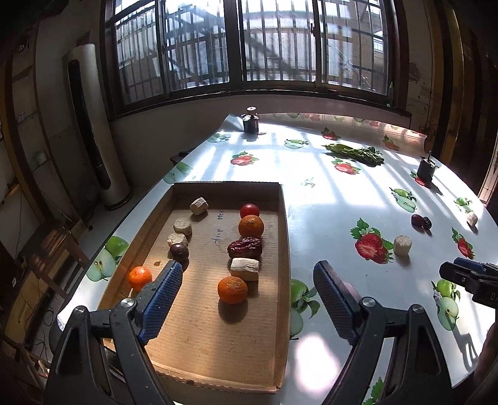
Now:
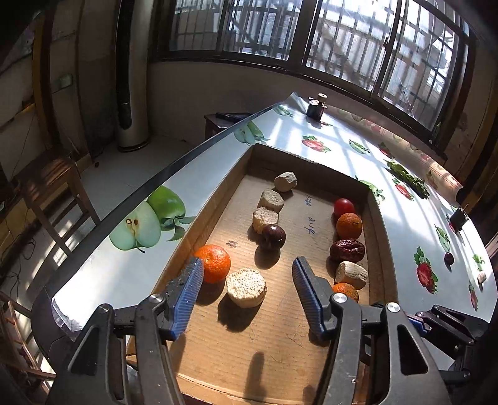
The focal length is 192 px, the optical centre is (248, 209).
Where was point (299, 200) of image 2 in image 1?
[212, 217]
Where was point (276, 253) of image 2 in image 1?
[186, 263]
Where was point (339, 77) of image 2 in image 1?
[281, 79]
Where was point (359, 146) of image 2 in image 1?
[297, 142]
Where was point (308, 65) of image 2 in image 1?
[249, 79]
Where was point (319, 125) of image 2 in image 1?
[255, 137]
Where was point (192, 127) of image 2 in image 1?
[166, 170]
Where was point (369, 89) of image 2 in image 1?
[313, 79]
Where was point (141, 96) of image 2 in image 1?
[112, 154]
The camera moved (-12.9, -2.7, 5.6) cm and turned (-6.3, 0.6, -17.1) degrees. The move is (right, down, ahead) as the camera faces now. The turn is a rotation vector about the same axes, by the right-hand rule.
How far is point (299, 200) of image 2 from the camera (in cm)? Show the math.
Same point in image 1: (212, 217)
Lens distortion: small
Corrected for the turn = (212, 217) rotated by (6.3, -0.6, 17.1) degrees = (212, 185)
Disparity in x = 212 − 299 = -87 px
Pixels from centre = 212 − 248 = -36 px
Depth = (focal length × move right − pixels from centre × move ahead) / disparity = (192 × (-12.9) − (-36) × 5.6) / (-87) = (-2476.8 − (-201.6)) / (-87) = -2275.2 / (-87) = 26.2 cm
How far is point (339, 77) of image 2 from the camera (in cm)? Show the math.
Same point in image 1: (281, 79)
Lens distortion: too large to triangulate
Estimated depth ≈ 103.3 cm
